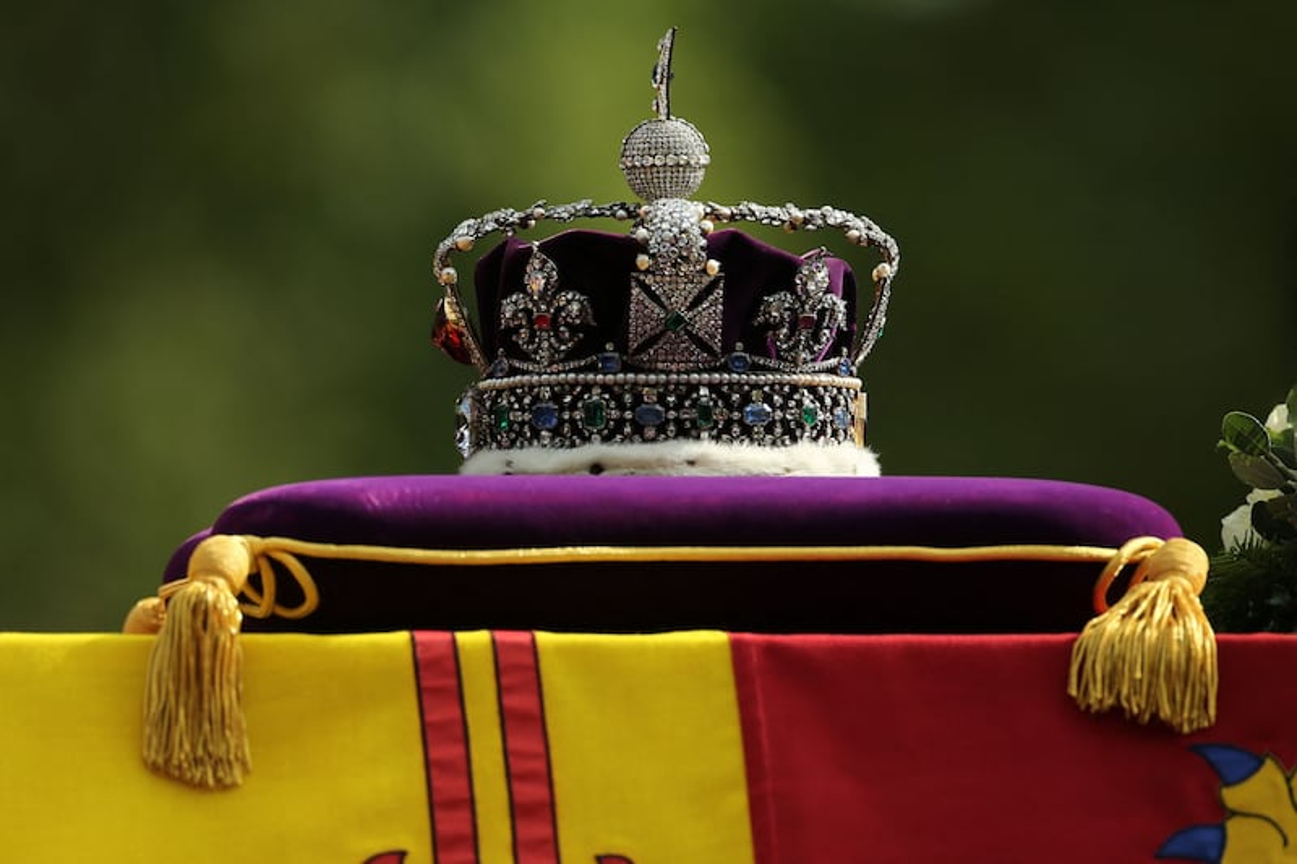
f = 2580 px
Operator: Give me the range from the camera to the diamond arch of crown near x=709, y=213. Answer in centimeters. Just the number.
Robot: 172
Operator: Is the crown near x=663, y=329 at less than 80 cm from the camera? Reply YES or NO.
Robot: NO
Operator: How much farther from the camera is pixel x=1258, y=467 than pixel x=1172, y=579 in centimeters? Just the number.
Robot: 27
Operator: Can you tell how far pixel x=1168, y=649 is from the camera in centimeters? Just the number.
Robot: 133
